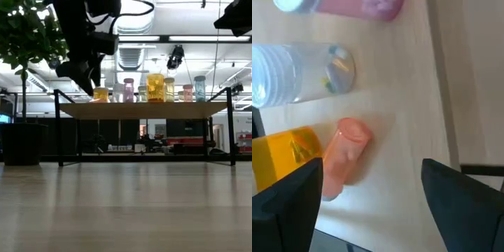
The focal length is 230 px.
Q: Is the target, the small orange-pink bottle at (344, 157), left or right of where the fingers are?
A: left
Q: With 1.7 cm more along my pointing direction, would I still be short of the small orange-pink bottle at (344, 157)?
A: yes
